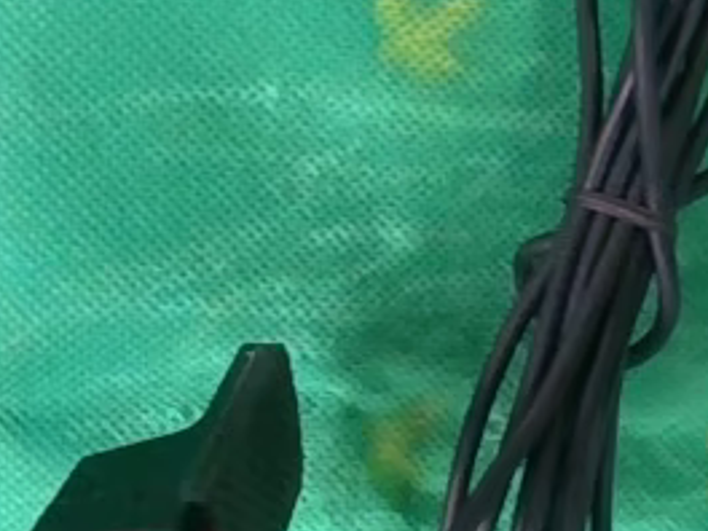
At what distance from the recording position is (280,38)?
0.17 m

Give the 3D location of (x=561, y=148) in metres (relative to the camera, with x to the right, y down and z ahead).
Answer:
(0.030, -0.017, 0.168)

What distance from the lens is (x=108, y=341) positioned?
0.571ft

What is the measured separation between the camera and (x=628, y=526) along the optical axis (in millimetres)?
183

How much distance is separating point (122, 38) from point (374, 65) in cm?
3.3

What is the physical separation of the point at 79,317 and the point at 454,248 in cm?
5.4

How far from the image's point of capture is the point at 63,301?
173 mm

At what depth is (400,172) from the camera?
0.553ft

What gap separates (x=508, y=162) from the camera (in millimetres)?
168

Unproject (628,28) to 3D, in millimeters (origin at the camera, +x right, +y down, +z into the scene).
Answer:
(37, -32, 154)

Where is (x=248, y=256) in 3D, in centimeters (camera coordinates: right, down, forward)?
(-1.4, -0.1, 17.2)

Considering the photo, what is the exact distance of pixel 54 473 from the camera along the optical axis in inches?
6.97

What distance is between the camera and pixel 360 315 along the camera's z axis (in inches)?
6.84

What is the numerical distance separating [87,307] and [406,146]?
5.0 cm

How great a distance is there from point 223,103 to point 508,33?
4.0cm

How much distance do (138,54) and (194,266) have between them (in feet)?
0.10

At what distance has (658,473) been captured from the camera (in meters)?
0.18

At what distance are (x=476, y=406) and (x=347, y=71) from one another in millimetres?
51
